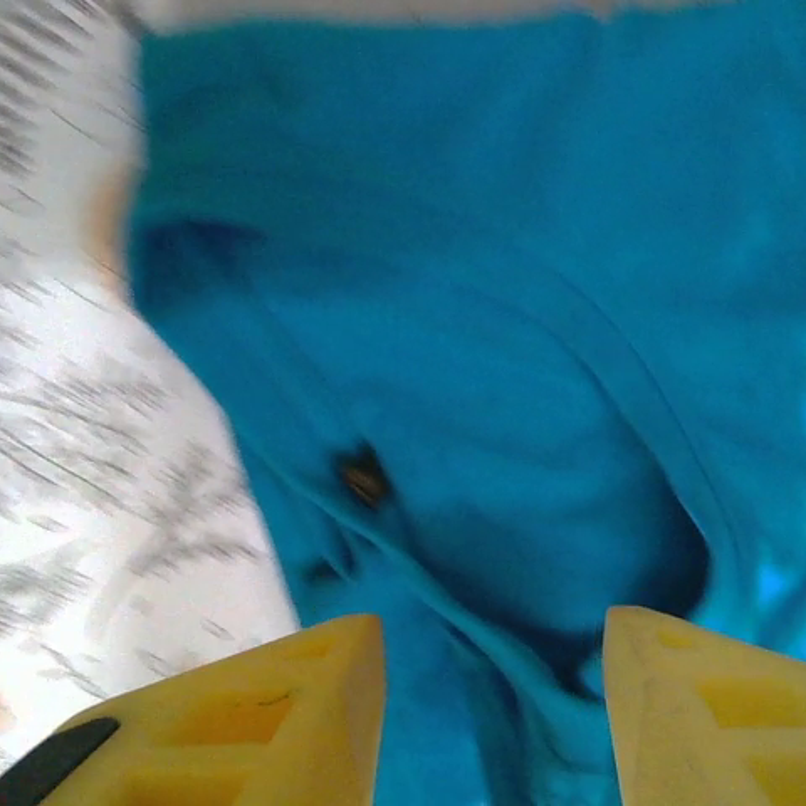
Tell me: right or left, which way does the shirt at [612, 252] have to move to be centred across the width of the photo?

Left

Assuming the shirt at [612, 252] stays put, should the small dark tag at [363, 479] be carried down or up in the picture to reach it?

Up

Which way must the small dark tag at [363, 479] move to reach the shirt at [612, 252], left or right?

Right

Would a 20 cm advance along the gripper axis leave the fingertips short of the level of the small dark tag at [363, 479]? Return a boolean.

False

Is advancing the gripper 30 cm enough to take its fingertips past the shirt at [612, 252]? Return a boolean.

True

